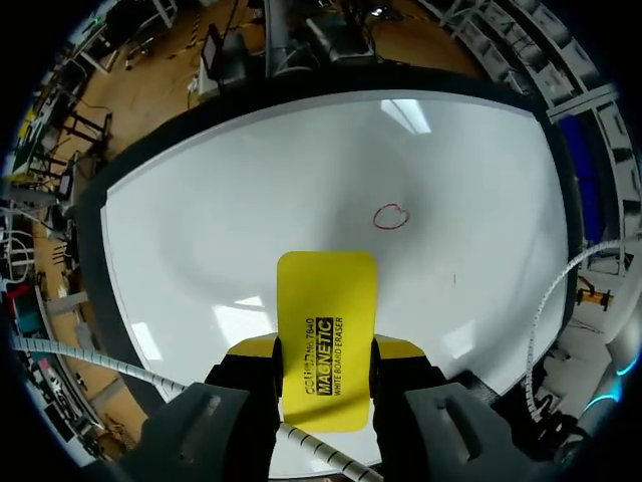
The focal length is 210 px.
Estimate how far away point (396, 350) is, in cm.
8.0
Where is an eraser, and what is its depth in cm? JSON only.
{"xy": [326, 336], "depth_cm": 8.8}
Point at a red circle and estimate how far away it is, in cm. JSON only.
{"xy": [390, 215], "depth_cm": 21.0}
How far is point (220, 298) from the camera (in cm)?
19.9
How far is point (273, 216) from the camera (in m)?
0.20
